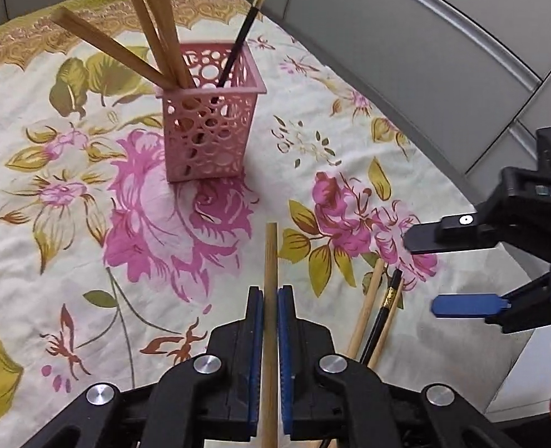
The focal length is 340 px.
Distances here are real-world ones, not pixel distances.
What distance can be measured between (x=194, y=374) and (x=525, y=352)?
1.167ft

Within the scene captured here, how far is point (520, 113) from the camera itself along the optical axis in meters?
0.558

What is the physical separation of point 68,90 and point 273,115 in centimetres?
23.8

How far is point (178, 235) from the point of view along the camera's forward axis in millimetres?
264

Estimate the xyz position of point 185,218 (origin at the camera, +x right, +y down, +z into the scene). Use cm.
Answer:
(-7.3, -0.4, 27.3)

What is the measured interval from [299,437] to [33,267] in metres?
0.243

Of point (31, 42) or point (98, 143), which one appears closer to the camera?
point (98, 143)

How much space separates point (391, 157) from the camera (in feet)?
1.197

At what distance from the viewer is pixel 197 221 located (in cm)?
27.4

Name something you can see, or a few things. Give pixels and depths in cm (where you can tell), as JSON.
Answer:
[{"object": "chopstick", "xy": [271, 251]}, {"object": "pink perforated plastic basket", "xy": [212, 112], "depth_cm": 23.6}]

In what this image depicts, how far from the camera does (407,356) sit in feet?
0.820

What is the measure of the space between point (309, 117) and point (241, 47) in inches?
5.48

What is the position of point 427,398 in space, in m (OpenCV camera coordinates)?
(0.034, 0.039, 0.063)

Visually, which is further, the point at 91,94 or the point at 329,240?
the point at 91,94

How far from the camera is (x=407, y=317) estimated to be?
26.9 cm

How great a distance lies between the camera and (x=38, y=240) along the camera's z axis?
229mm

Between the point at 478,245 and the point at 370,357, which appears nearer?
the point at 478,245

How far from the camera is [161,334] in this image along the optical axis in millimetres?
221
